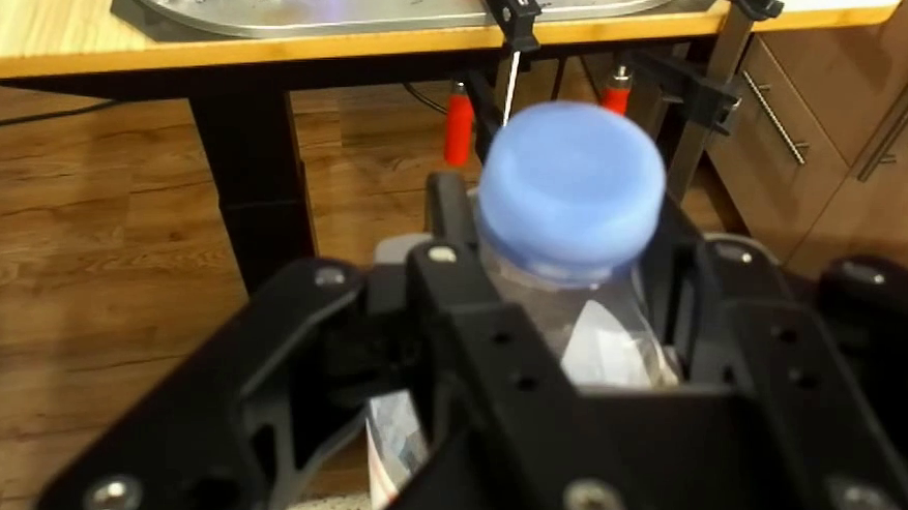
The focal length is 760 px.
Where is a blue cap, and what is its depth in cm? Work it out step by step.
Pixel: (574, 165)
Opposite edges: (540, 276), (602, 109)
Apparent size = √((602 − 540)² + (276 − 109)²) = 178 px
True size ≈ 3.5 cm
Distance = focal length × true size / apparent size = 760 × 3.5 / 178 = 14.9 cm
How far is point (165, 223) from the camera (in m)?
1.490
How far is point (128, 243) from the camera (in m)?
1.461
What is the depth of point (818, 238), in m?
1.147
